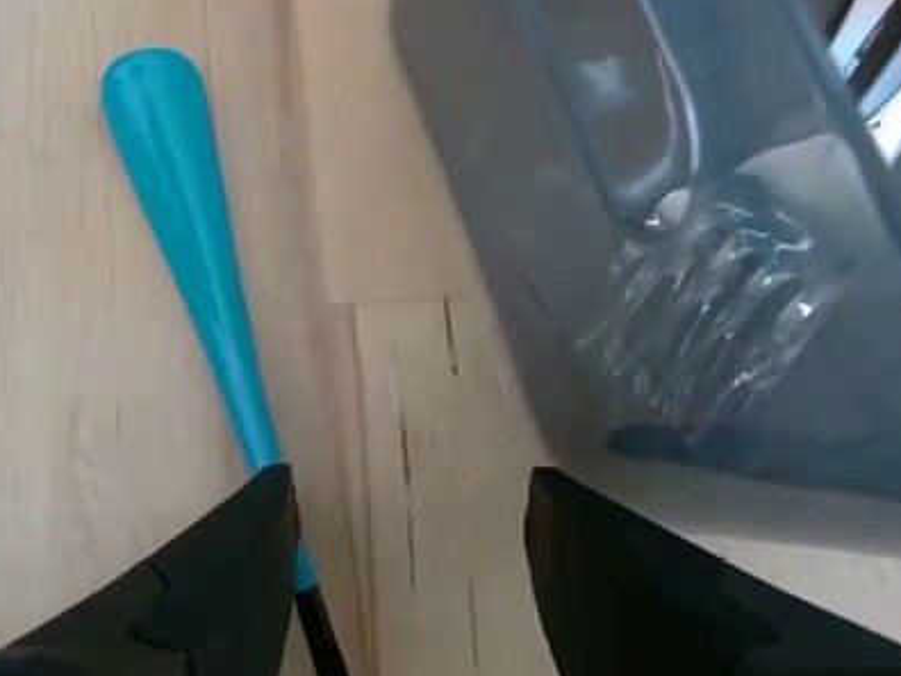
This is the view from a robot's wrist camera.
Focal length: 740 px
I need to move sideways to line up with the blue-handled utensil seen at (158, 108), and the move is 4 centimeters to the left.
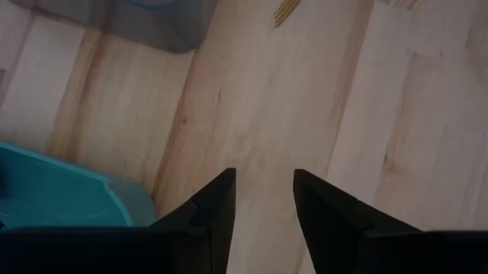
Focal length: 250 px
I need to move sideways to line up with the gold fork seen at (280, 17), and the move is 2 centimeters to the right.
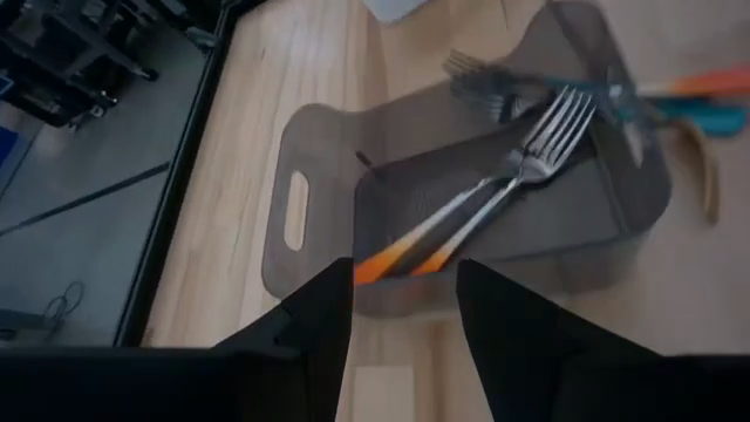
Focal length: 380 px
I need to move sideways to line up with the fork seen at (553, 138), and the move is 10 centimeters to the right.
